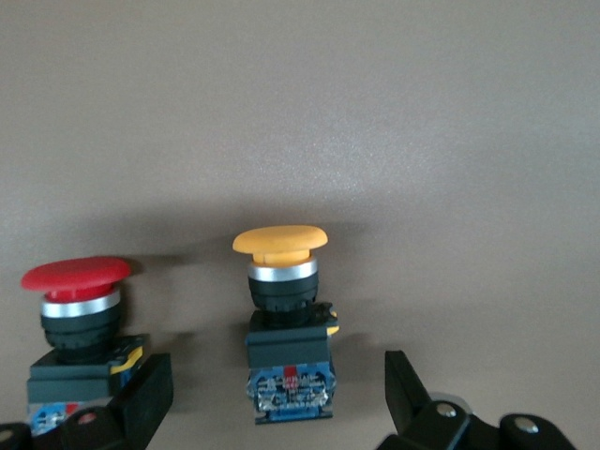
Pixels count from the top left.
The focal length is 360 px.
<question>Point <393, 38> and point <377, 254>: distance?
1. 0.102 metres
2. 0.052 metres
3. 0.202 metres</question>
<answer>1. 0.102 metres</answer>
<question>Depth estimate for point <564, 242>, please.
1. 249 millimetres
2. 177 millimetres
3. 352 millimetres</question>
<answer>2. 177 millimetres</answer>
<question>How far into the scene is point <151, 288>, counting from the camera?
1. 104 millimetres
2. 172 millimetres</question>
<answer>2. 172 millimetres</answer>
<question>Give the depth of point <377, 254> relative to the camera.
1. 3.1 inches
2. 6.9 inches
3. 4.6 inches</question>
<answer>2. 6.9 inches</answer>
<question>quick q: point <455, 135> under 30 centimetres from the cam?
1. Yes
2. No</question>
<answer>1. Yes</answer>
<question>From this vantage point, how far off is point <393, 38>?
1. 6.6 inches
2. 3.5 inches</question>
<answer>1. 6.6 inches</answer>
